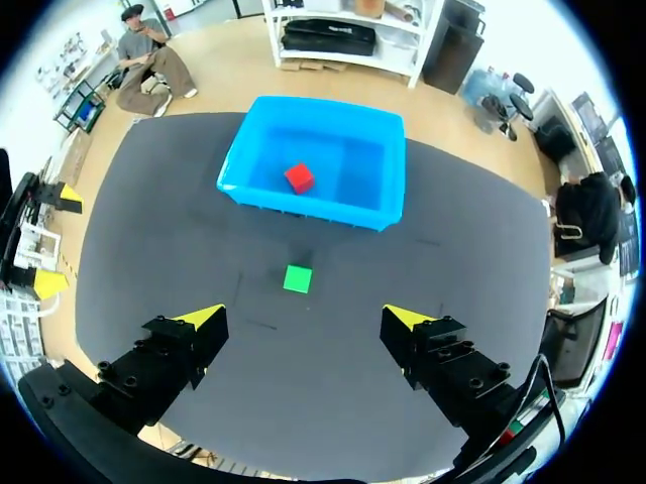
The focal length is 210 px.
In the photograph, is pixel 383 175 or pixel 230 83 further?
pixel 230 83

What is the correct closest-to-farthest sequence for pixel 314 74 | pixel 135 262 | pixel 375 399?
pixel 375 399 → pixel 135 262 → pixel 314 74

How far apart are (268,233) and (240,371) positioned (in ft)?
0.70

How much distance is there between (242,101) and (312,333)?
1597 mm

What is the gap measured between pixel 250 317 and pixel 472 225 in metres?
0.39

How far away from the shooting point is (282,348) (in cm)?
26.4

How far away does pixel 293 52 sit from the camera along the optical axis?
1.22m

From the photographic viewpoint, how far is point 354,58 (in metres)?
1.17

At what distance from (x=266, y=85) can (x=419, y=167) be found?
1530 mm

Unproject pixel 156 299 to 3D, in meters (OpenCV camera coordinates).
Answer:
(-0.262, 0.111, 0.281)

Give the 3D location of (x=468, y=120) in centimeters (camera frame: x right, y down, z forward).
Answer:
(126.7, -92.0, 118.2)

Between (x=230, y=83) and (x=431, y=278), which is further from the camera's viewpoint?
(x=230, y=83)

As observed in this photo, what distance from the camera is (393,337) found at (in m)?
0.09

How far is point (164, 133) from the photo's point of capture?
36.2cm

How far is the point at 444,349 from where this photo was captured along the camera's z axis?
6.1cm

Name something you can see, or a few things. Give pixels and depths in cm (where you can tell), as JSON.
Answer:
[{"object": "blue plastic box", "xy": [314, 210]}, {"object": "green cube", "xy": [297, 278], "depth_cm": 25.8}, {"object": "red cube", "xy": [299, 176], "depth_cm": 28.3}]

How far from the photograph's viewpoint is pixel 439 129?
3.817ft

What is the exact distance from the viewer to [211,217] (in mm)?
311
